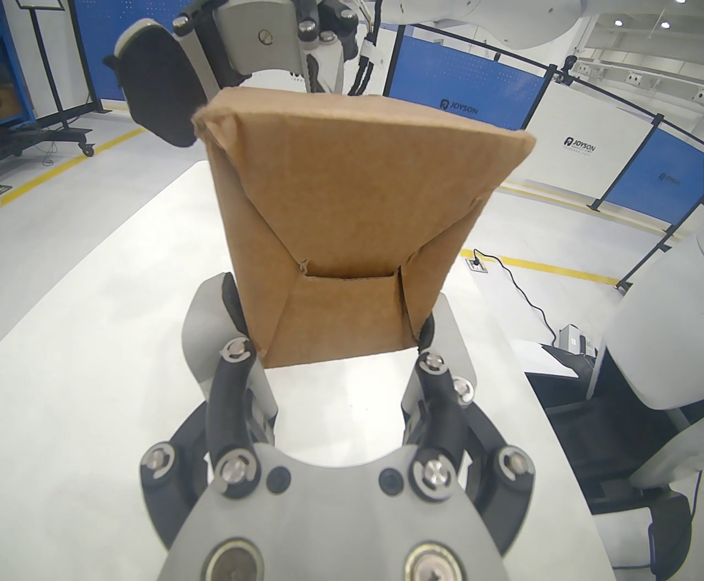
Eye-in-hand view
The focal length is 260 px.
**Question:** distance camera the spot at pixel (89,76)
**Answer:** 2.336 metres

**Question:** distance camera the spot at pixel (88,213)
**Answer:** 1.373 metres

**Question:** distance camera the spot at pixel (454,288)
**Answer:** 0.457 metres

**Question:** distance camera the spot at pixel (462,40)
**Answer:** 2.251 metres

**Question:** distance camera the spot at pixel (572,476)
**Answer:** 0.256 metres

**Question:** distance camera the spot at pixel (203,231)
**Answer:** 0.423 metres

